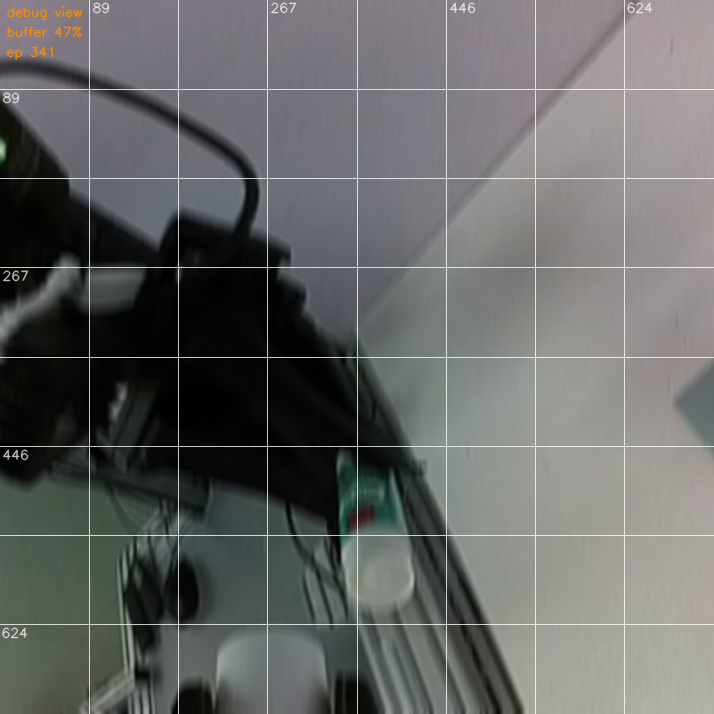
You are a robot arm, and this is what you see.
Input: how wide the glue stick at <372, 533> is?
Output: Approx. 1.9 centimetres
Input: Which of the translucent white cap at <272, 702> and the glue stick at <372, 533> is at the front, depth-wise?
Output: The translucent white cap
